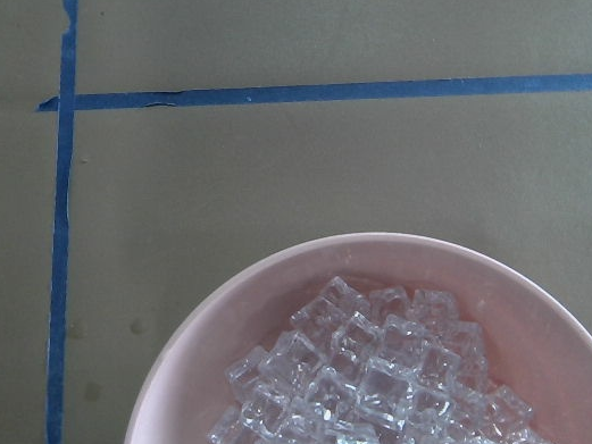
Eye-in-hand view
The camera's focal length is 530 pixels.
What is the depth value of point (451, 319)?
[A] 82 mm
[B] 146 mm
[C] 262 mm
[C] 262 mm

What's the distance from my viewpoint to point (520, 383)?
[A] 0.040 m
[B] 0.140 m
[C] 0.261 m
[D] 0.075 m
[C] 0.261 m

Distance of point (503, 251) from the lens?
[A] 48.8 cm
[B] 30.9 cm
[B] 30.9 cm

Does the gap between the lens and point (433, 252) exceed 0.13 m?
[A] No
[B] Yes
[B] Yes

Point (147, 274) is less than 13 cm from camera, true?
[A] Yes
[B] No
[B] No

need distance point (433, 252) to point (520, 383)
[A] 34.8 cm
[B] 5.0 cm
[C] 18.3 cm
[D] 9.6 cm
[D] 9.6 cm

